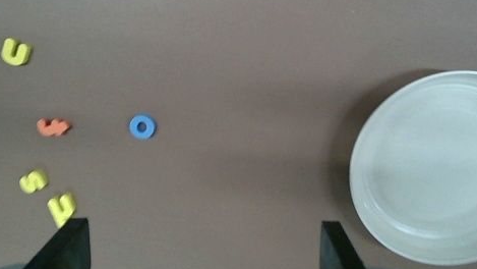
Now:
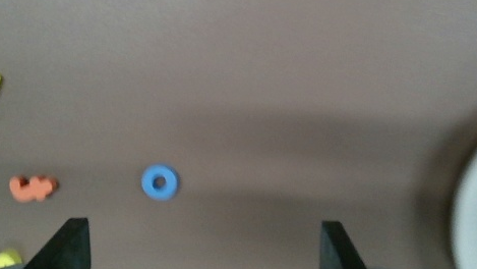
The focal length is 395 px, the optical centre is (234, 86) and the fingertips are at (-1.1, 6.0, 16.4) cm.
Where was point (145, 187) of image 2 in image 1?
[131, 129]
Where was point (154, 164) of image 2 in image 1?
[139, 114]
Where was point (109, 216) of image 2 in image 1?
[106, 149]
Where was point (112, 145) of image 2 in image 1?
[109, 98]
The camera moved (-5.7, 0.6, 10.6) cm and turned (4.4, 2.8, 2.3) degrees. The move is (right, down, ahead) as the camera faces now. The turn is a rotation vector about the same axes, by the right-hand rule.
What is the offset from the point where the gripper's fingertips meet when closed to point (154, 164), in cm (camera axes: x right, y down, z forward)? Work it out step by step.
In image 1: (139, 114)
Lens distortion: small
With the camera's turn undone = (139, 114) rotated by (-4.4, -2.8, -2.3) degrees = (119, 150)
Shift in x = 119 − 154 = -35 px
Pixels from centre = 119 − 234 = -115 px
Depth = (focal length × move right − pixels from centre × move ahead) / shift = (395 × (-5.7) − (-115) × 10.6) / (-35) = (-2251.5 − (-1219)) / (-35) = -1032.5 / (-35) = 29.5 cm
Right of the camera = (x − centre x) × depth / focal length = (154 − 234) × 29.5 / 395 = -6.0 cm
Down from the camera = (y − centre y) × depth / focal length = (164 − 86) × 29.5 / 395 = 5.8 cm
From the fingertips = (right, down, depth) − fingertips = (-6.0, 5.8, 29.5) − (-1.1, 6.0, 16.4) = (-4.9, -0.2, 13.1) cm
Would closing now pinch that exact spot? no
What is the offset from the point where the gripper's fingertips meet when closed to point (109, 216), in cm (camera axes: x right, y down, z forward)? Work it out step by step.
In image 1: (106, 149)
Lens distortion: small
With the camera's turn undone = (106, 149) rotated by (-4.4, -2.8, -2.3) degrees = (85, 188)
Shift in y = 188 − 216 = -28 px
Pixels from centre = 188 − 86 = 102 px
Depth = (focal length × move down − pixels from centre × move ahead) / shift = (395 × 0.6 − 102 × 10.6) / (-28) = (237 − 1081.2) / (-28) = -844.2 / (-28) = 30.2 cm
Right of the camera = (x − centre x) × depth / focal length = (109 − 234) × 30.2 / 395 = -9.6 cm
Down from the camera = (y − centre y) × depth / focal length = (216 − 86) × 30.2 / 395 = 9.9 cm
From the fingertips = (right, down, depth) − fingertips = (-9.6, 9.9, 30.2) − (-1.1, 6.0, 16.4) = (-8.5, 3.9, 13.8) cm
Would closing now pinch that exact spot? no
